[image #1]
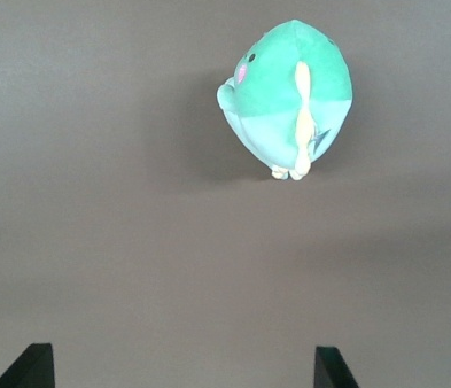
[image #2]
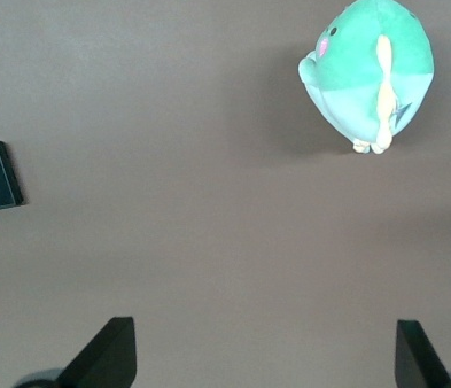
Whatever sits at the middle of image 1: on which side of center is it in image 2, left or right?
Right.

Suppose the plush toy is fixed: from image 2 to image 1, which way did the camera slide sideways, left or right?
Right.

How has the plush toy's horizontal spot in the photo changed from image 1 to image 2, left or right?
Right.

